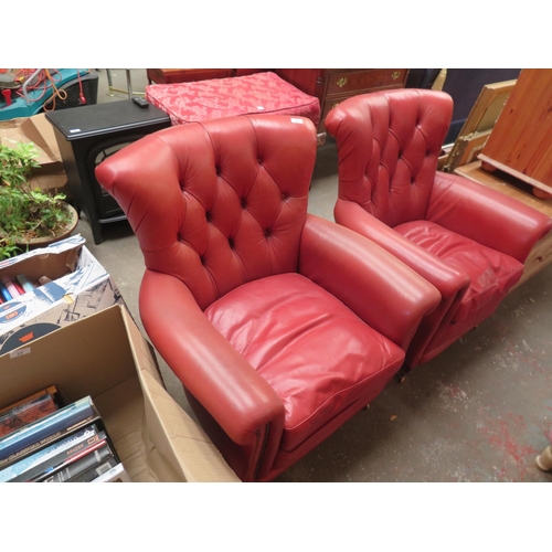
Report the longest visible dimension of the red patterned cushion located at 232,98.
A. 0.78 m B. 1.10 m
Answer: A.
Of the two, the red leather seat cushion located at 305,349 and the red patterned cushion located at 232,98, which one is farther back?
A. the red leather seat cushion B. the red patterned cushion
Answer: B.
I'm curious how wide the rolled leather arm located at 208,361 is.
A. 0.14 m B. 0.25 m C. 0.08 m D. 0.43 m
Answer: A.
